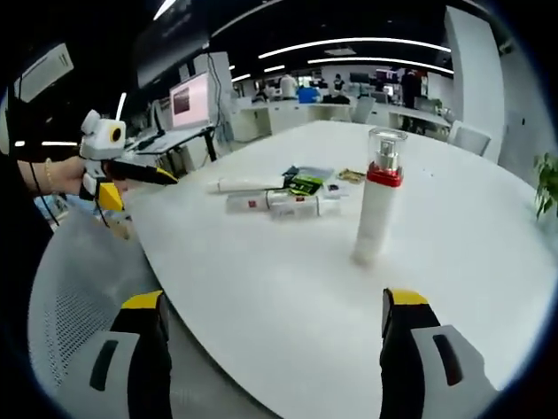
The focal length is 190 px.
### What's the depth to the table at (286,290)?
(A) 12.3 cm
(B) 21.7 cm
B

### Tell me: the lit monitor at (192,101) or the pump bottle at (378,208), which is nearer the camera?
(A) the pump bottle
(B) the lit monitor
A

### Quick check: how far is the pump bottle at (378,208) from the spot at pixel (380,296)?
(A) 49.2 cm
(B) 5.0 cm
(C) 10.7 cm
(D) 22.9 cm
C

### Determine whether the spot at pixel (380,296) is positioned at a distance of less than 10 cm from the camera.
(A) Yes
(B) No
B

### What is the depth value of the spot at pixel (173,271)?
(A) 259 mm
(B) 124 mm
A

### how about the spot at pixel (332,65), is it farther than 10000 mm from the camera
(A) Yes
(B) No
B

